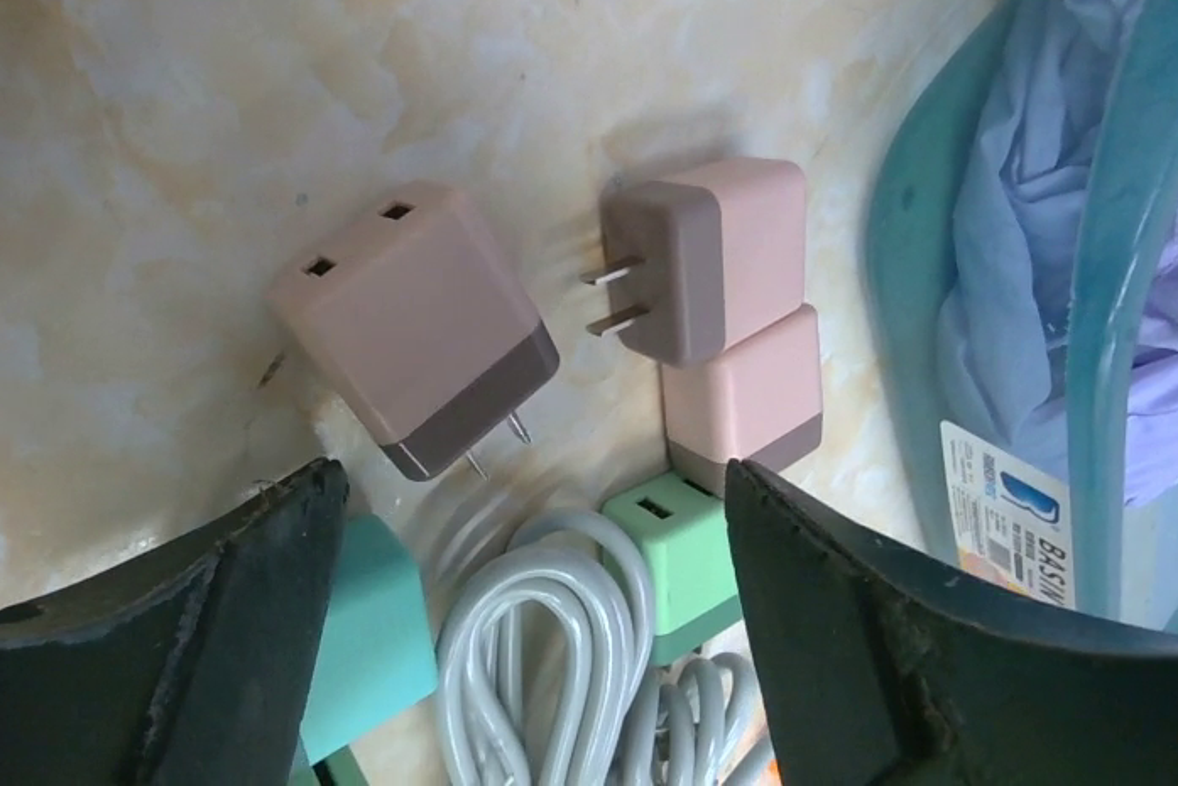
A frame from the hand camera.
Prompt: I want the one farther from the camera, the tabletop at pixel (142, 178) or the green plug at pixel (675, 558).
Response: the green plug

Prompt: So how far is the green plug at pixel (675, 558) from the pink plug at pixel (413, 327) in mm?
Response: 104 millimetres

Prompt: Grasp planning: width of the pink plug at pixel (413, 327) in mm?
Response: 39 millimetres

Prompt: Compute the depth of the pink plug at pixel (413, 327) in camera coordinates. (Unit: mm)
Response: 132 millimetres

